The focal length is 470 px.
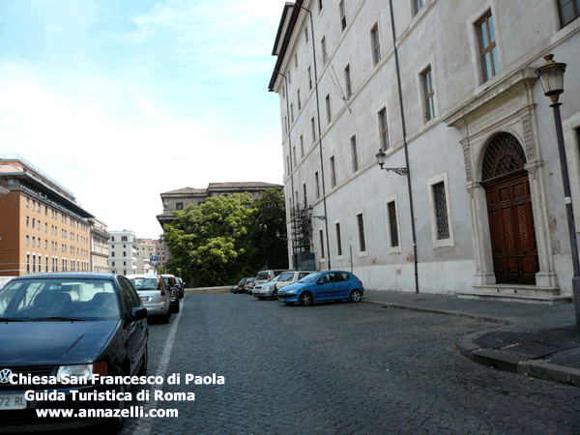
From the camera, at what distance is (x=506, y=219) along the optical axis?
14.3 meters

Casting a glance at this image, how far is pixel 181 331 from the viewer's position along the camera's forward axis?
458 inches

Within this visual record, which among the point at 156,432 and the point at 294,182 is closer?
the point at 156,432

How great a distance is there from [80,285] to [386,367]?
415cm

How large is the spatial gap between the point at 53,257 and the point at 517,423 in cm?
8279

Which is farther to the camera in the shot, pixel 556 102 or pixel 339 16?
pixel 339 16

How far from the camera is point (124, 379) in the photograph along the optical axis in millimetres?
4480

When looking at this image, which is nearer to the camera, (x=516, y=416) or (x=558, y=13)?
(x=516, y=416)

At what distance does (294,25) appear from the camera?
38.2 metres

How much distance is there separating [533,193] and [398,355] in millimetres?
7423

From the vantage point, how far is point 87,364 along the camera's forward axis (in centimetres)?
395

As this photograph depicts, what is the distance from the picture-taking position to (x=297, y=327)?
11555mm

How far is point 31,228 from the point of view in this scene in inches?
2648

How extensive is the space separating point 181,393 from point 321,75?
29511 millimetres

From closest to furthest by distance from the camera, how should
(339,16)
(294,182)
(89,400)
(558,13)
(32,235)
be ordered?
1. (89,400)
2. (558,13)
3. (339,16)
4. (294,182)
5. (32,235)

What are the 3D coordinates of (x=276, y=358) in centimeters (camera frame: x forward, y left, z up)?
(761, 21, -227)

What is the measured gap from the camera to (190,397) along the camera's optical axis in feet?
17.9

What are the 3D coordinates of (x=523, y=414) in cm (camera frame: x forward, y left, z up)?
(446, -221, -186)

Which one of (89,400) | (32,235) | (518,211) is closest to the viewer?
(89,400)

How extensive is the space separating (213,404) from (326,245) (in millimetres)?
27926

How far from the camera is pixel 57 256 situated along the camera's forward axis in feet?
257

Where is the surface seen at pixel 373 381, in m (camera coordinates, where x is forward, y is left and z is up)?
(5.86, -1.04, -2.04)

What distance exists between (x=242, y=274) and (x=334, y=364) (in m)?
50.7
